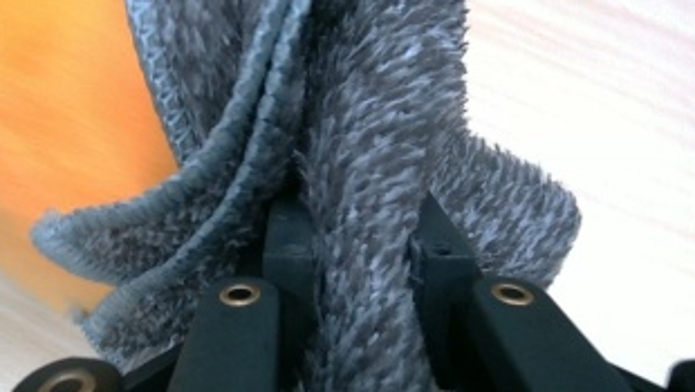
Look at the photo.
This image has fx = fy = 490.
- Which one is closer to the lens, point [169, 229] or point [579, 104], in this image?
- Point [169, 229]
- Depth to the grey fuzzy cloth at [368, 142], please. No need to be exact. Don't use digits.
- Eighty-one millimetres
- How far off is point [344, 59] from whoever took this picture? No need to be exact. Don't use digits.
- Eighty-three millimetres
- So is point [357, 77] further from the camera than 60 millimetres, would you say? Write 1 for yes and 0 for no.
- 1
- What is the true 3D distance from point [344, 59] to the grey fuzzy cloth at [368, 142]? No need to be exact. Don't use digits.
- Fifteen millimetres
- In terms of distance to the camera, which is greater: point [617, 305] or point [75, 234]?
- Point [617, 305]
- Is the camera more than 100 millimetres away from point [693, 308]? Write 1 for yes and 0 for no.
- 1
